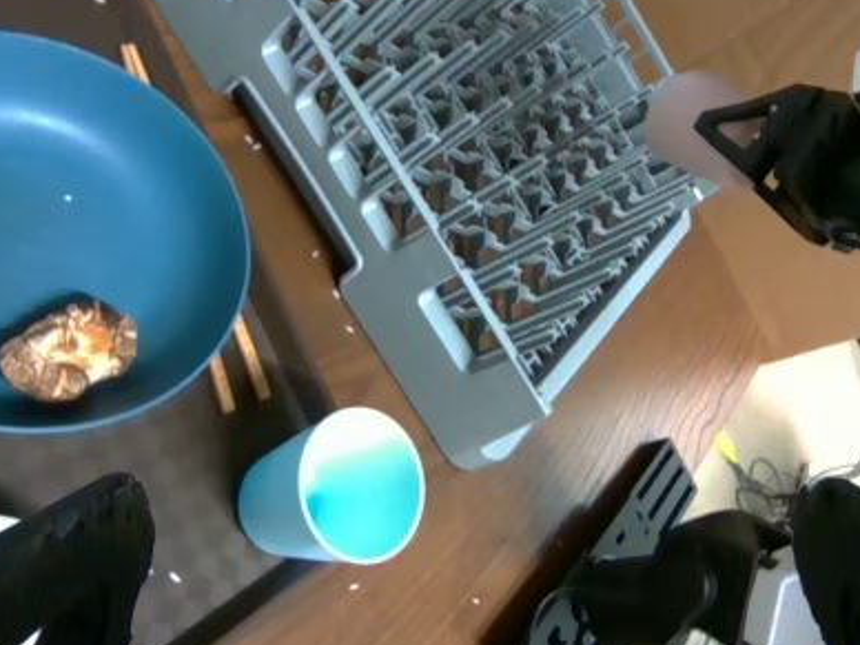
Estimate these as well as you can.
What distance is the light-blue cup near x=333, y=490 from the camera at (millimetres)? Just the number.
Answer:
410
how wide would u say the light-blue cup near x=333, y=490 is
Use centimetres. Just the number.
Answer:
9.7
